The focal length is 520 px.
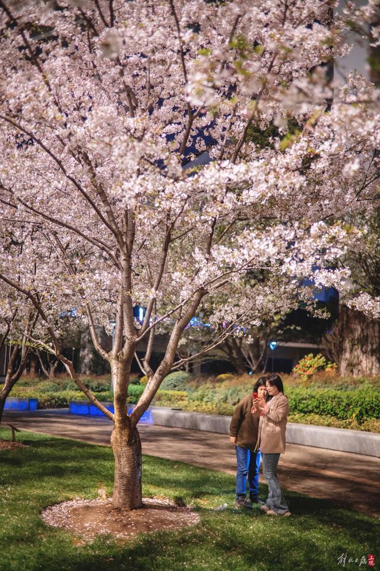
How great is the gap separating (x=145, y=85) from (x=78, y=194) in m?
1.90

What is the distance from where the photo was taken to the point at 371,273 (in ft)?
51.9

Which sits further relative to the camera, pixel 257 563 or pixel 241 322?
pixel 241 322

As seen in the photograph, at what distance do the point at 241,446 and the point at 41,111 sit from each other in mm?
5006

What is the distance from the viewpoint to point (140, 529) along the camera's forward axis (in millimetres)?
5984

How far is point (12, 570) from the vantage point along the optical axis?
4.87 metres

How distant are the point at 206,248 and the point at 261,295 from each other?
4.80 feet

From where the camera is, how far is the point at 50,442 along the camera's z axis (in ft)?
39.6

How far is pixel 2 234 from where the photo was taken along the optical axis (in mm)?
10406

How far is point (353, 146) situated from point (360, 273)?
11078 mm

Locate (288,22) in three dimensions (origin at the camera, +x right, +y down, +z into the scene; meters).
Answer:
(1.04, -2.78, 5.55)

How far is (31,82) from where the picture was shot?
536 cm

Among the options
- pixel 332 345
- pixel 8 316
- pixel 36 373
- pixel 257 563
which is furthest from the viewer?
pixel 36 373

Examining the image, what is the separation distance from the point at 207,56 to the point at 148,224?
6.36ft

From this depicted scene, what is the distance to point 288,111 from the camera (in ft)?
21.0

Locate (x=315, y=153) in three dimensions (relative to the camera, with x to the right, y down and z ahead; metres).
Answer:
(1.31, -1.38, 5.48)

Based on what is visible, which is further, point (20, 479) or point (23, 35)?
point (20, 479)

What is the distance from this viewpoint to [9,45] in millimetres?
5719

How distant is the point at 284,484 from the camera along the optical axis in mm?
8922

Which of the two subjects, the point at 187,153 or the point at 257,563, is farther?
the point at 187,153

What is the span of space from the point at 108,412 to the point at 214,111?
4091mm

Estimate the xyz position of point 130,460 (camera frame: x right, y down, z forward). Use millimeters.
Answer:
(-740, 2192, 6570)

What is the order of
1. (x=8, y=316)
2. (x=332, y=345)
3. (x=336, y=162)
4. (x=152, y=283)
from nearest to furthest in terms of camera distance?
(x=336, y=162) → (x=152, y=283) → (x=8, y=316) → (x=332, y=345)
